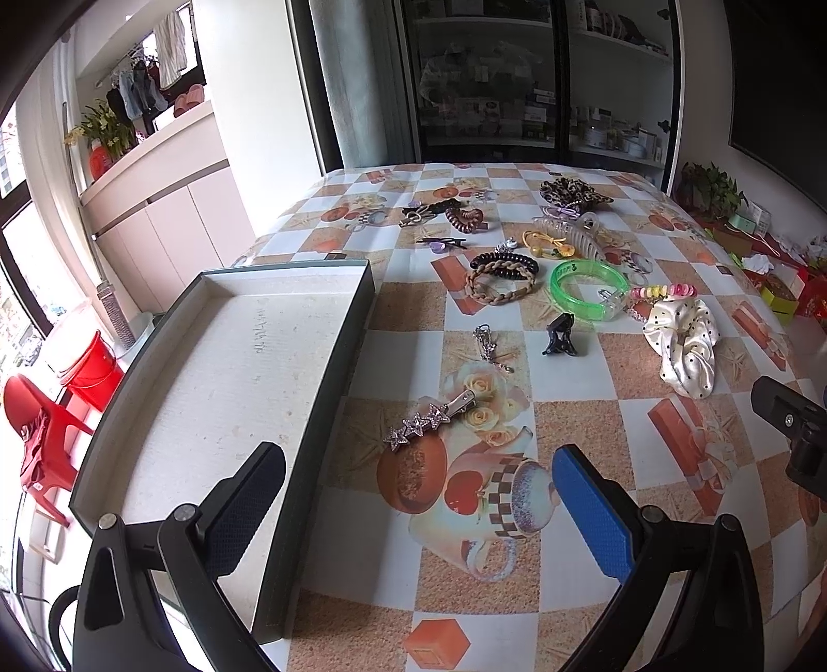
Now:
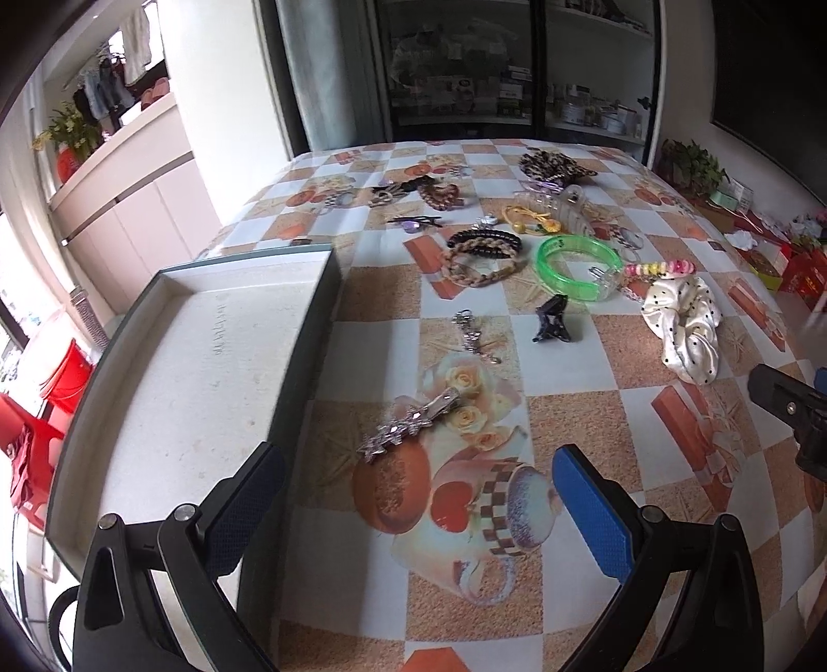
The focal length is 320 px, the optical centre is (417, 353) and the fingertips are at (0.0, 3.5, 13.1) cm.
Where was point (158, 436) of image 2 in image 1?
[197, 421]
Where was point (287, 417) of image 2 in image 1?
[323, 410]
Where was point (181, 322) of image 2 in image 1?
[221, 322]
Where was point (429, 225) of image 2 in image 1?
[454, 246]
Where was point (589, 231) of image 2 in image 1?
[600, 257]
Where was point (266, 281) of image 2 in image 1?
[304, 290]
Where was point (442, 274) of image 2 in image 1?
[465, 292]
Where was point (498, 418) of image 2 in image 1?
[508, 419]
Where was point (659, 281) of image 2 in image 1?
[659, 303]
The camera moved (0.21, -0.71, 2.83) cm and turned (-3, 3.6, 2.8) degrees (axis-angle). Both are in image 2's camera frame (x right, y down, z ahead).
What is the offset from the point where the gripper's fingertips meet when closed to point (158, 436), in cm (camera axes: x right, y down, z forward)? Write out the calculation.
Match in image 1: (197, 421)
Lens distortion: too large to triangulate
Estimated depth ≈ 16.9 cm
Right of the camera ≈ -18.7 cm
Down from the camera ≈ 5.9 cm
From the fingertips = (right, down, depth) - fingertips = (-18.7, 5.9, 16.9) - (0.0, 3.5, 13.1) = (-18.7, 2.4, 3.8) cm
Between the fingers? no
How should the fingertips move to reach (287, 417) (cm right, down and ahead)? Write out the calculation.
Match in image 1: (323, 410)
Lens distortion: too large to triangulate
Estimated depth ≈ 16.1 cm
Right of the camera ≈ -7.1 cm
Down from the camera ≈ 3.5 cm
From the fingertips = (right, down, depth) - fingertips = (-7.1, 3.5, 16.1) - (0.0, 3.5, 13.1) = (-7.1, 0.0, 3.0) cm
Between the fingers? no
